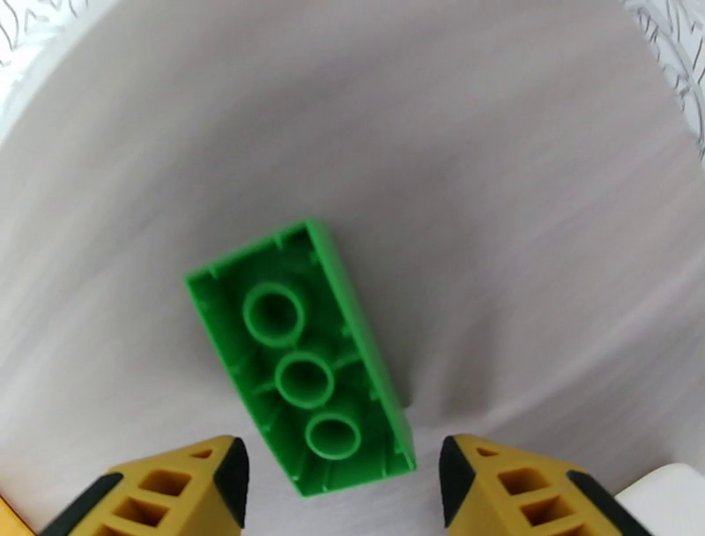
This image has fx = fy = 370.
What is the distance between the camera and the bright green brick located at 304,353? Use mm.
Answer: 80 mm
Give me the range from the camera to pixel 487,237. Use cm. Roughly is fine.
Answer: 9 cm
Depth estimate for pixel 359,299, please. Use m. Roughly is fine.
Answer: 0.09 m
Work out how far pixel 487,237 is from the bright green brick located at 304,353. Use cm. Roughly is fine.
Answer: 5 cm
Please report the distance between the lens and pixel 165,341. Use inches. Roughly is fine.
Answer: 4 in
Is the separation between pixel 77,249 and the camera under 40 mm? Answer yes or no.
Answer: no
